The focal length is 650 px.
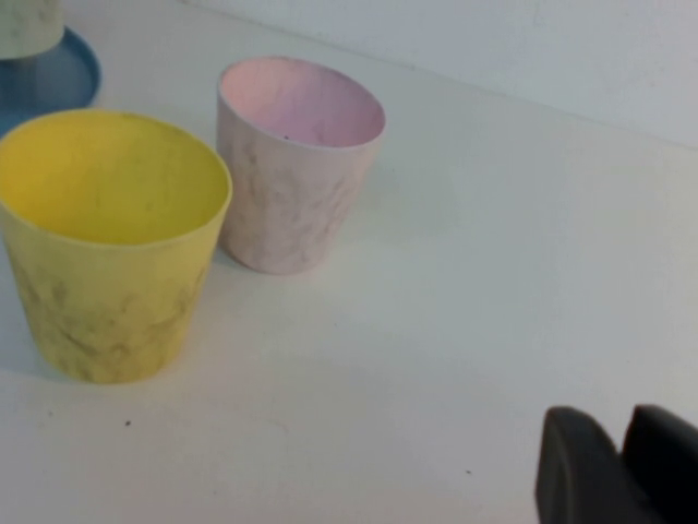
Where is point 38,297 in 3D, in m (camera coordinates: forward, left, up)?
(0.229, 0.104, -0.009)

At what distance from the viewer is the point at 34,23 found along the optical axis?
318mm

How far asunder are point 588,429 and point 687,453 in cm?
1.4

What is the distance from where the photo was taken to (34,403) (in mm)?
256

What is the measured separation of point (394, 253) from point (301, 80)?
113 mm

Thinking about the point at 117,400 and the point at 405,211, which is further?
the point at 405,211

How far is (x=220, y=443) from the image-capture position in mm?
267

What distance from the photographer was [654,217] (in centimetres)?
51.6

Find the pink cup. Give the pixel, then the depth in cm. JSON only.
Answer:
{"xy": [297, 161], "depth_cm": 28.6}

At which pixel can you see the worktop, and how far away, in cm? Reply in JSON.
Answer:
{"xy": [459, 274], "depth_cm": 39.2}

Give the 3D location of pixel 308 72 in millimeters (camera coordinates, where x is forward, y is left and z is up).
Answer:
(340, 16, 102)

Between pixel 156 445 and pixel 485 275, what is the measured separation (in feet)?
0.731

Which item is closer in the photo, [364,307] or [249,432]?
[249,432]

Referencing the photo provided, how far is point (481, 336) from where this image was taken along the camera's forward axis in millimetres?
358

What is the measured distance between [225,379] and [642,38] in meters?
0.488

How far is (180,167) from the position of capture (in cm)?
26.5

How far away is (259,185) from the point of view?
30.1cm

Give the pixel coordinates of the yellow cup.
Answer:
(109, 240)

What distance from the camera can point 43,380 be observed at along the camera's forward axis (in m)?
0.264

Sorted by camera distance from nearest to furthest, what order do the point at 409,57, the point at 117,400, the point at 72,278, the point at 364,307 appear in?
the point at 72,278 → the point at 117,400 → the point at 364,307 → the point at 409,57
